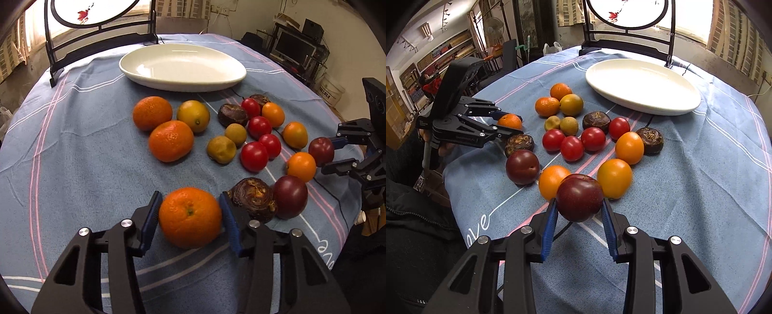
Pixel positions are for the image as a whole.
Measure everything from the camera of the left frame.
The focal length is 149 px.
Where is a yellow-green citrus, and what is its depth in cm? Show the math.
Position in the image: (193, 116)
Edges: (181, 104), (207, 126)
Span in pixels = √((207 − 181)² + (126 − 104)²) = 34 px
True span ≈ 3.7 cm
Distance from the camera = focal length × true span / span in pixels = 149 × 3.7 / 34 = 16.2 cm
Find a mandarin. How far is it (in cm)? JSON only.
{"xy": [190, 217], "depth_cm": 8.5}
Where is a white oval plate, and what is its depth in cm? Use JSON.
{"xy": [217, 83], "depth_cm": 18.6}
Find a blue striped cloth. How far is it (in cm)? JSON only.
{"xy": [72, 144], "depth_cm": 13.6}
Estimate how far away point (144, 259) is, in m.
0.090
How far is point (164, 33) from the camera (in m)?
0.843
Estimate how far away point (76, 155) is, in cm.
13.1
